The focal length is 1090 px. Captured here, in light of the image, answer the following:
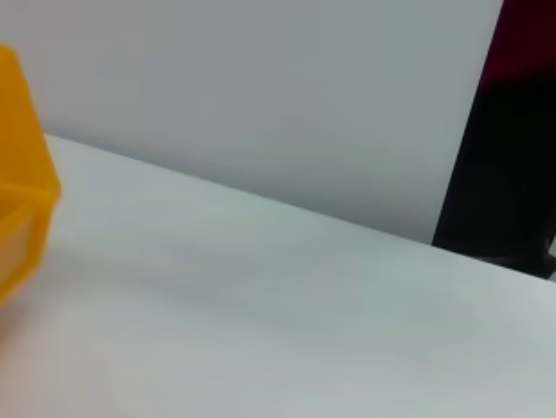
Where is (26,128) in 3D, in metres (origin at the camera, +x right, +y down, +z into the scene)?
(-0.114, -0.036, 0.491)

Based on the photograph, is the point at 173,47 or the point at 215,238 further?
the point at 173,47

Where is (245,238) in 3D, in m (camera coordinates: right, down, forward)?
(-0.021, 0.019, 0.703)

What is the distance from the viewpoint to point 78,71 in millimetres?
828

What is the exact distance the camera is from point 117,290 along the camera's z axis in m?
0.568

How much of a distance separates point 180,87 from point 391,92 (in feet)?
0.515

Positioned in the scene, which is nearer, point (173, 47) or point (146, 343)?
point (146, 343)

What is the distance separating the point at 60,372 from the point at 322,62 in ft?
1.284

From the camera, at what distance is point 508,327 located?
66.0cm

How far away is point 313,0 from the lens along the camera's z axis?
0.786m

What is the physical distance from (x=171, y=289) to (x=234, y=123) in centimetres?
25.5

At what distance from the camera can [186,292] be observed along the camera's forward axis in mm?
591

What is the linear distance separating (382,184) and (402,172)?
1.7 cm

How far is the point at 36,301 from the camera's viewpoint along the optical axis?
20.92 inches

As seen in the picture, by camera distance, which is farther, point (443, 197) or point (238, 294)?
point (443, 197)

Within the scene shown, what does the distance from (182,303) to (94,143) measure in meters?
0.297

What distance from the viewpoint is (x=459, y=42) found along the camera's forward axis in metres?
0.777

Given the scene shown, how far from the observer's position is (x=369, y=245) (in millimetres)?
750

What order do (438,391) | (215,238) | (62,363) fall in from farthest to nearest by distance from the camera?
(215,238) → (438,391) → (62,363)

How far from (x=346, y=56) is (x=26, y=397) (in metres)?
0.423

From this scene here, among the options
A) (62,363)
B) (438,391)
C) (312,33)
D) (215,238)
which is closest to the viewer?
(62,363)

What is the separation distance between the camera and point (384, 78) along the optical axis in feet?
2.600

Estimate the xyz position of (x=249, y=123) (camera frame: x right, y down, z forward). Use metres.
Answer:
(-0.022, -0.064, 0.817)
